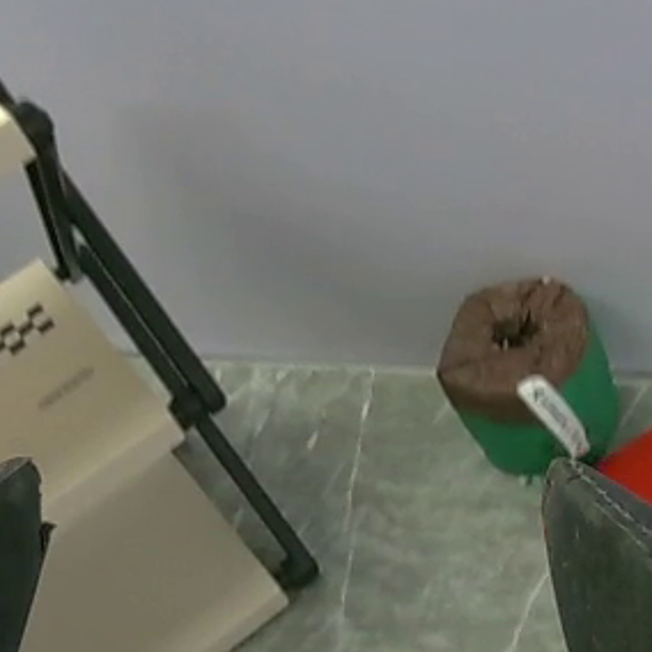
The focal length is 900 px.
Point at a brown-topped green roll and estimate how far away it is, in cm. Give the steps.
Position in the image: (526, 384)
Edge pixels: (451, 399), (604, 355)
Apparent size = √((604 - 451)² + (399 - 355)²) = 159 px
Real size ≈ 11.5 cm
Depth = focal length · real size / apparent size = 900 · 11.5 / 159 = 65.1 cm
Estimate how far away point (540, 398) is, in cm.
63.1
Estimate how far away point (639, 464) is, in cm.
66.6
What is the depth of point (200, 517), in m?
0.751
